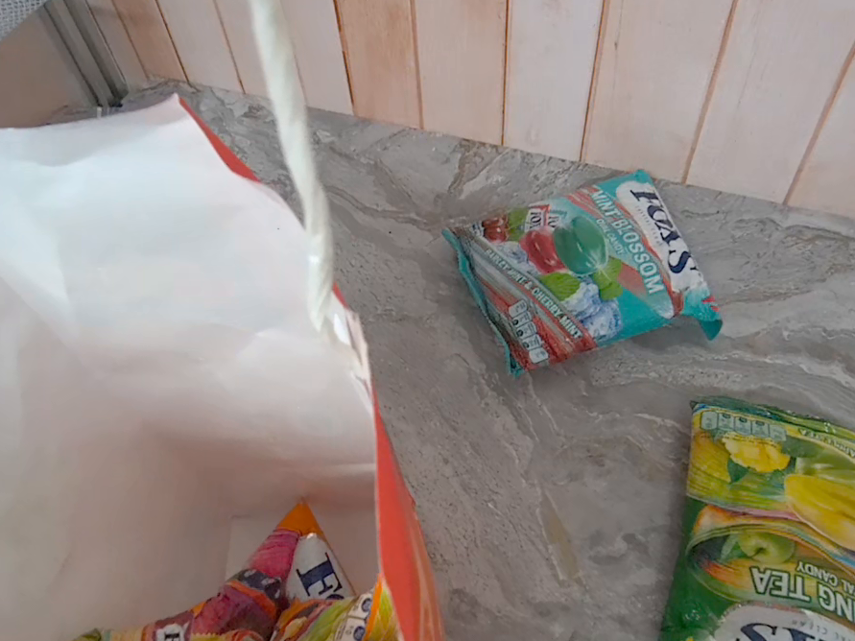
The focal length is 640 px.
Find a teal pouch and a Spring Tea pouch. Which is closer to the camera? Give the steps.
Teal pouch: pixel (586, 275), depth: about 39.9 cm
Spring Tea pouch: pixel (826, 614), depth: about 28.8 cm
Comparison: 28.8 < 39.9
Closer: Spring Tea pouch
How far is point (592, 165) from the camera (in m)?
0.50
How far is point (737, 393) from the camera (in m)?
0.39
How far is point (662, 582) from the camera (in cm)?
33.9
